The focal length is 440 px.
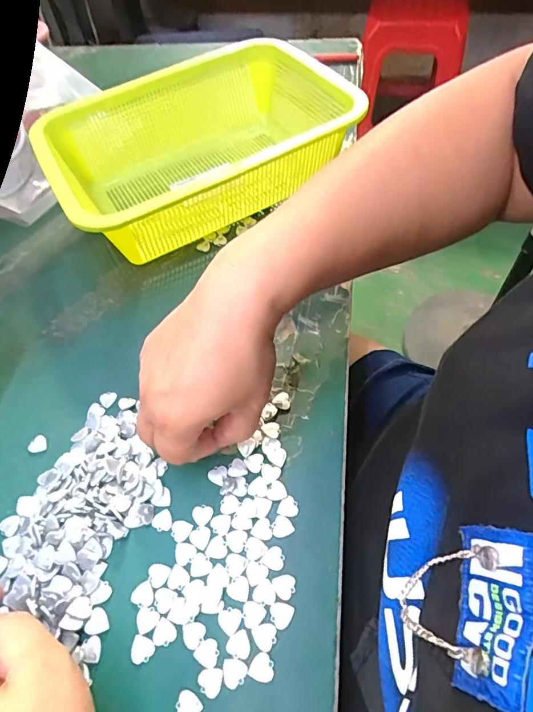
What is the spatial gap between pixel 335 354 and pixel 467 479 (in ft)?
0.546

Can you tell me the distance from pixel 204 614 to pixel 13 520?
13.4 cm

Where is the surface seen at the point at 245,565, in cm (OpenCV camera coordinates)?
(-1.2, 11.8, 25.2)

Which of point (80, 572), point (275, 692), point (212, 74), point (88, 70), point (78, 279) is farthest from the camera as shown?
point (88, 70)

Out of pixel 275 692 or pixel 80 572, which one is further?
pixel 80 572

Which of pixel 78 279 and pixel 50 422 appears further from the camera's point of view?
pixel 78 279

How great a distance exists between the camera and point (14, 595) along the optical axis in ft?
0.813

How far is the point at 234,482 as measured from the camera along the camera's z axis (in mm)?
279

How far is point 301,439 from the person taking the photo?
0.294 m

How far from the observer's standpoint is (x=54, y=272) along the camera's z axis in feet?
1.312

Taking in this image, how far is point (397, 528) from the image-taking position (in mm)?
207

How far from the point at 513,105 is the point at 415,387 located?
0.926 ft

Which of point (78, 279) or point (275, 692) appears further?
point (78, 279)

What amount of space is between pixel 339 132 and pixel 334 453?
26.2 centimetres

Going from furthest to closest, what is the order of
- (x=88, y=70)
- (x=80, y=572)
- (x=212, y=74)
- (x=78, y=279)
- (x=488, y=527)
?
(x=88, y=70) > (x=212, y=74) > (x=78, y=279) > (x=80, y=572) > (x=488, y=527)

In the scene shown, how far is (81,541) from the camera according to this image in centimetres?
25.7

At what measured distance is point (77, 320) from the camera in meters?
0.365

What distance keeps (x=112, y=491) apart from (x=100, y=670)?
9.0 centimetres

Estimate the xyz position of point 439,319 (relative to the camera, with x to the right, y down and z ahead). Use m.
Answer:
(0.454, -0.095, 1.166)

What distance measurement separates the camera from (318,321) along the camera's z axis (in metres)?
0.346

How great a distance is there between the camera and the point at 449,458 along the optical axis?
0.586 feet

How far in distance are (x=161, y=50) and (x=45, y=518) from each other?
65.2 cm

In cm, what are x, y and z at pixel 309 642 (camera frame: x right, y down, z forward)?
(2.2, 14.8, 23.0)
